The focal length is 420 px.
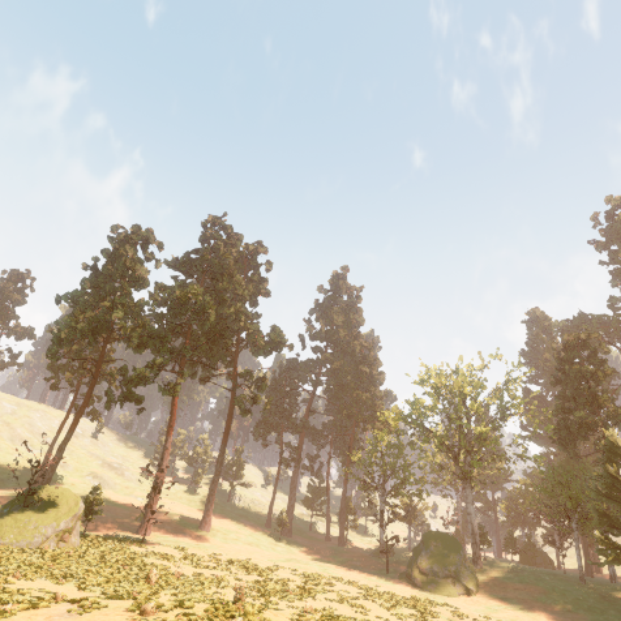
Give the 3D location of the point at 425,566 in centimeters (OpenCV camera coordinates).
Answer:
(1077, 2438, 4084)

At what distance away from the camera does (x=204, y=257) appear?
48.5 metres

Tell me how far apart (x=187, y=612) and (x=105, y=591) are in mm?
9606

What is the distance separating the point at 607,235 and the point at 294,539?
6502cm

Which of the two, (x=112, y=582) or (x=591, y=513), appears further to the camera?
(x=591, y=513)

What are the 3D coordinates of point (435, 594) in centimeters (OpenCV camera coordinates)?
(1077, 2496, 3787)

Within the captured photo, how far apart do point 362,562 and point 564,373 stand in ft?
101

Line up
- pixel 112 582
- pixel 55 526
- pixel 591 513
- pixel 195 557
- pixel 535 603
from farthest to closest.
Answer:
pixel 591 513, pixel 535 603, pixel 195 557, pixel 55 526, pixel 112 582

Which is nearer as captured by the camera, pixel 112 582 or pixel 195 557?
pixel 112 582

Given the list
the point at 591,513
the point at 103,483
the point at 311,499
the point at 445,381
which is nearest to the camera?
the point at 591,513

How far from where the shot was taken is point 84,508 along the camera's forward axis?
93.3 ft

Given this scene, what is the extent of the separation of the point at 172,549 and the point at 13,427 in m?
49.1

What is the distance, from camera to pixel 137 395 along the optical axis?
40.3 meters

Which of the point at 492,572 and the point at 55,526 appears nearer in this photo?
the point at 55,526

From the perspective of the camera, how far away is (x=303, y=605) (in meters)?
23.1

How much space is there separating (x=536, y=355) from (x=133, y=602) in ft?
255

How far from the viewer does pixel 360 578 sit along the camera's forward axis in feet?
118

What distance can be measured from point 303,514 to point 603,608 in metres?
48.8

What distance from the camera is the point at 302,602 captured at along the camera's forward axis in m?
23.9

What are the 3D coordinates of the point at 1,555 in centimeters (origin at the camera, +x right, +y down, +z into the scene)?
(-1602, 1267, 2068)

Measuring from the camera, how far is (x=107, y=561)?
2377 centimetres

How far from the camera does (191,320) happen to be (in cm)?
4489

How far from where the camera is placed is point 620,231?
6727 centimetres
